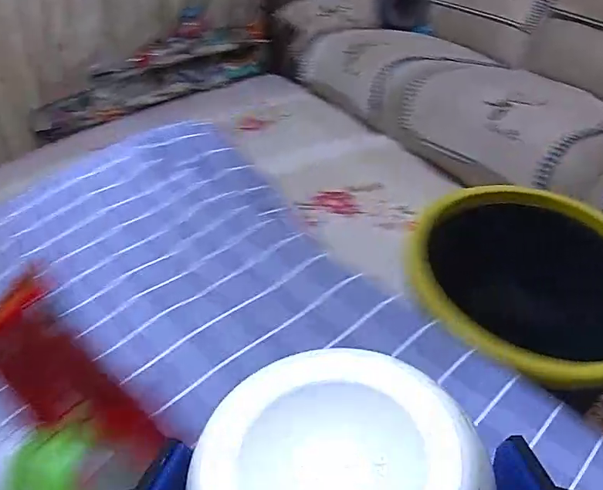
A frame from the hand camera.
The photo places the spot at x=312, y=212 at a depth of 1.30m.
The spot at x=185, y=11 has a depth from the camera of 2.49m.
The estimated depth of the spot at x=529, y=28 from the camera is 1.54m.
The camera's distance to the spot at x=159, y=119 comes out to 2.07m.
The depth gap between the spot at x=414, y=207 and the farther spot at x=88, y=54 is 1.08m.
